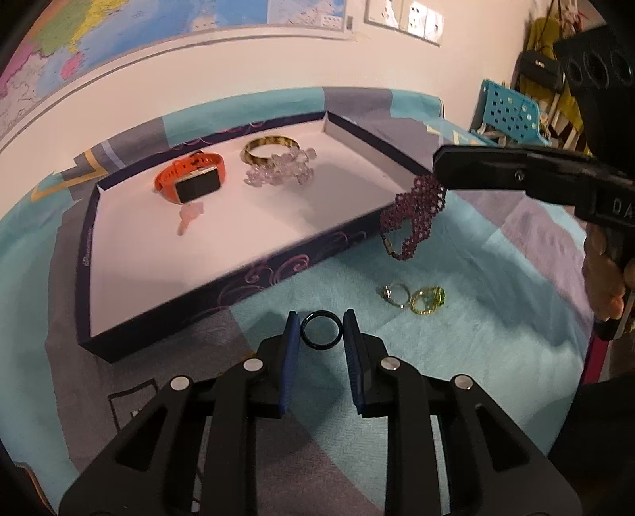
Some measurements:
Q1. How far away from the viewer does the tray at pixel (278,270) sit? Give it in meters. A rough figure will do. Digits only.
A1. 0.14

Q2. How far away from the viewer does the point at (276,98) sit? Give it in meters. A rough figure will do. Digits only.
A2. 0.31

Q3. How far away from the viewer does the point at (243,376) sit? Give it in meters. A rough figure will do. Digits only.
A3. 0.07

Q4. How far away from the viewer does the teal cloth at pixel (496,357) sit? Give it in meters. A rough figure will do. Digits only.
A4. 0.12

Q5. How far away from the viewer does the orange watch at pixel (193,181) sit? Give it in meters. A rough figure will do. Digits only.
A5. 0.18

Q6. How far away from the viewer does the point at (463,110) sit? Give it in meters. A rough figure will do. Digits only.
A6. 0.59

